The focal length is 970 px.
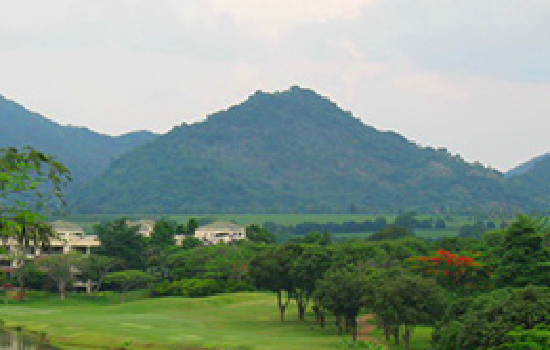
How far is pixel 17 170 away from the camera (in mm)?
21516

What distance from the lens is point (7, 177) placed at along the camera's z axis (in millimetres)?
21623

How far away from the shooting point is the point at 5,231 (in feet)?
67.6

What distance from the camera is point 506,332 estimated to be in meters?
41.2

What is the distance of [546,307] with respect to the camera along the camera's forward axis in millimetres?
42817
